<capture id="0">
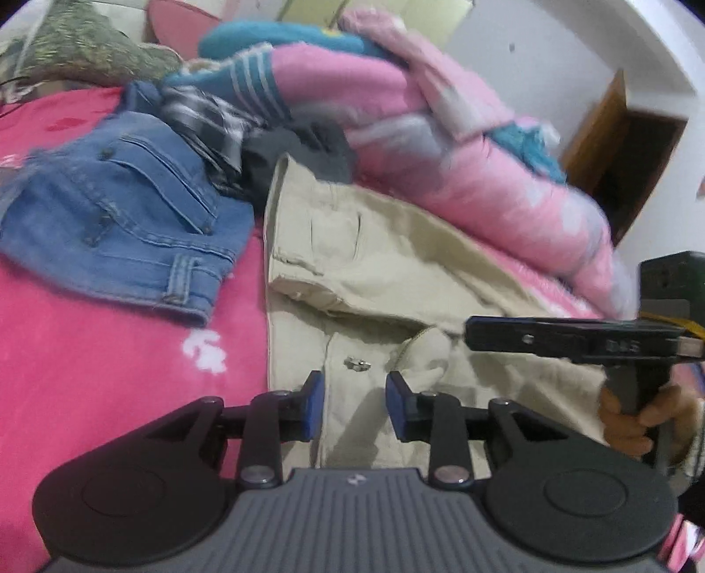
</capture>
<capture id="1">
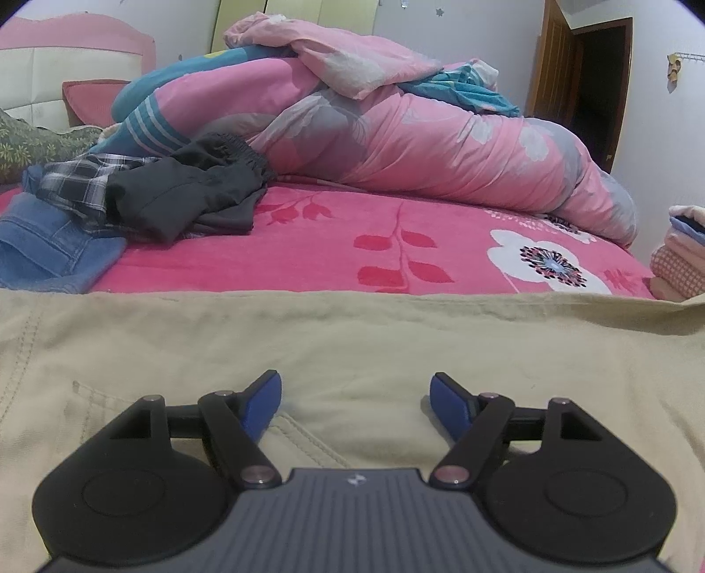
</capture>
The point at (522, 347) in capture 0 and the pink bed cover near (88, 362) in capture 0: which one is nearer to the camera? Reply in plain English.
The pink bed cover near (88, 362) in capture 0 is closer to the camera.

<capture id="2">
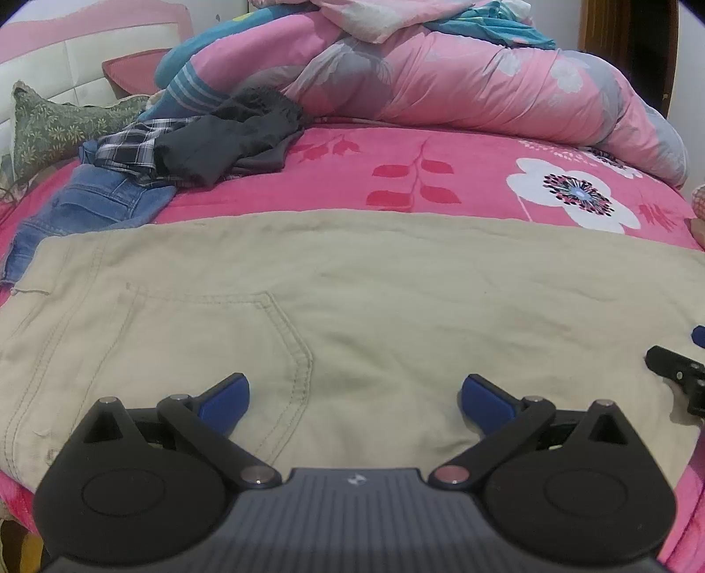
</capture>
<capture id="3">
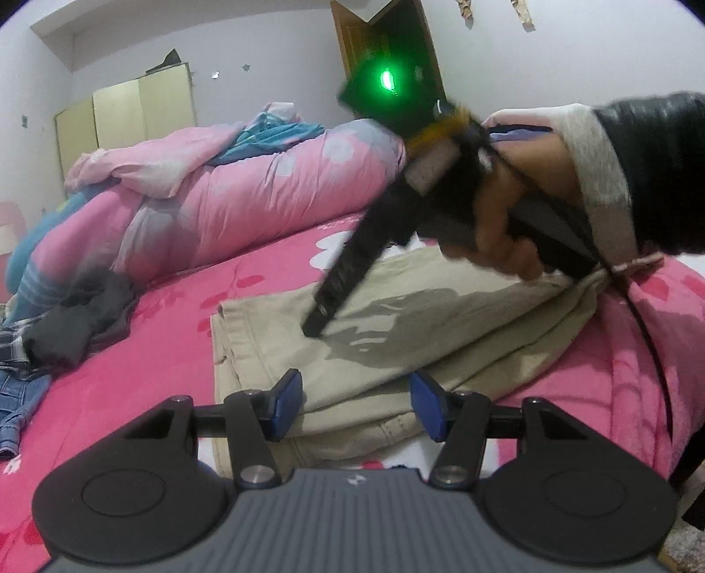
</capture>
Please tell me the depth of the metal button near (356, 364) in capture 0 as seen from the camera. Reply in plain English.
I'd say 18.6 cm.

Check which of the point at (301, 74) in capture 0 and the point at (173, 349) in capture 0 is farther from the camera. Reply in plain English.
I think the point at (301, 74) in capture 0.

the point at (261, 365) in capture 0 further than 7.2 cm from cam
yes

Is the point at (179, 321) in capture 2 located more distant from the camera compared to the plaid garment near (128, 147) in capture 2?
no

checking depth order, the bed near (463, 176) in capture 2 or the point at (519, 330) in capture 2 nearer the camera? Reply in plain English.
The point at (519, 330) in capture 2, by the look of it.

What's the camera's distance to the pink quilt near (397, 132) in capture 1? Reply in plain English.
52.1 cm or so.

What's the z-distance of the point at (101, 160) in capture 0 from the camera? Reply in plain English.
Roughly 17.1 cm.

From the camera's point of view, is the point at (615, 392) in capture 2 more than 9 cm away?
yes

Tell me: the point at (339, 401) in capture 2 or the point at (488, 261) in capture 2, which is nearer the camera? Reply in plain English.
The point at (339, 401) in capture 2 is the nearer one.

